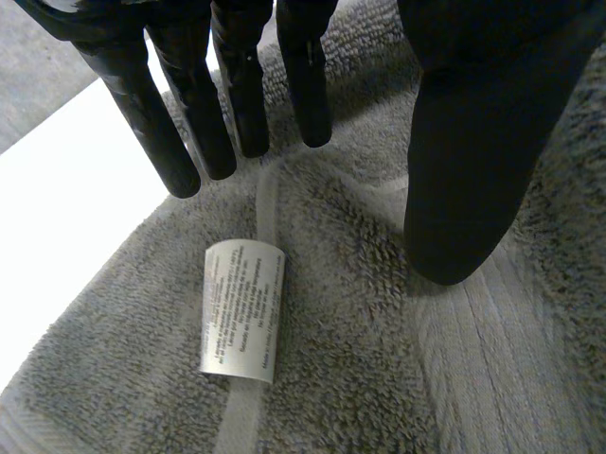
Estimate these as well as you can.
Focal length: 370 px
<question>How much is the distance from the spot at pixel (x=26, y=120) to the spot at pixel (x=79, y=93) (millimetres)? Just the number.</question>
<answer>85</answer>
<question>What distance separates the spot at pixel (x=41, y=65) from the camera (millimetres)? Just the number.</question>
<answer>519</answer>
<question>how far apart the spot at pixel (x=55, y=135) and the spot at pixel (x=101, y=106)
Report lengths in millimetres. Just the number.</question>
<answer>67</answer>
